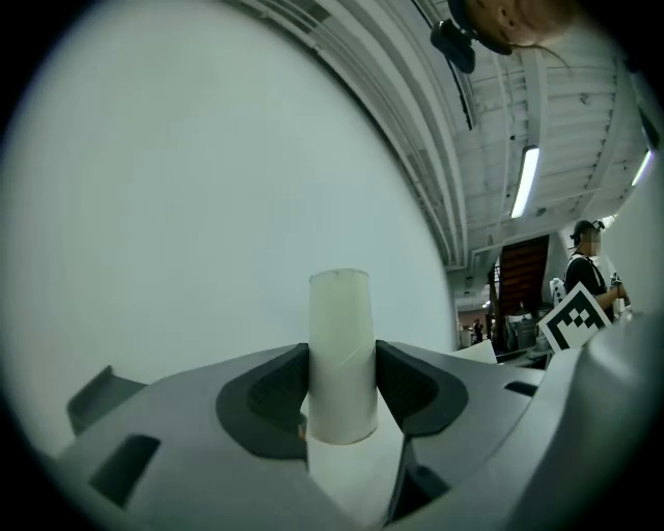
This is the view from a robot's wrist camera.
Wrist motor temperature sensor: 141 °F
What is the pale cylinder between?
The gripper's two dark fingers
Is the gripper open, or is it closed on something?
It is closed on a pale cylinder.
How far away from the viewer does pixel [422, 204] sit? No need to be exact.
162cm
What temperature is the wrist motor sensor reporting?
The wrist motor sensor is reporting 141 °F.
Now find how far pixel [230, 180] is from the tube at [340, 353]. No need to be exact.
22cm
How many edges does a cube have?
A cube has 12 edges.
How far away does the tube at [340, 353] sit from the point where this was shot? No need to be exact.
10cm
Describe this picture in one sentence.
A gripper holds a pale, whitish cylinder in front of a plain white wall, with a person in a dark cap standing in the background on the right under a white ceiling with strip lights.
